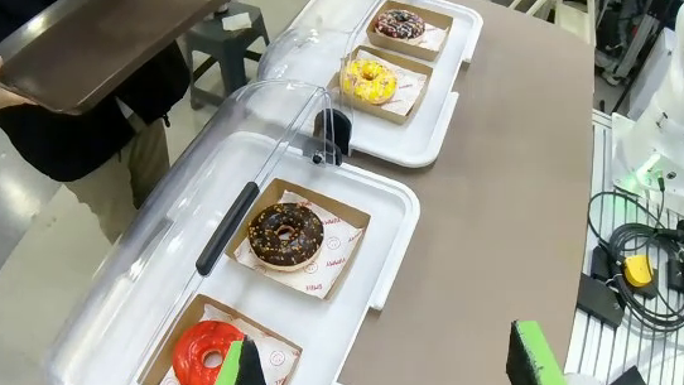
If every pixel's y were replaced by height minus y, which side would the red donut at (208, 337) land on, right or left? left
Which way, left or right, should the red donut at (208, 337) be pushed, as seen from the camera, to bring it to the middle of the picture? right
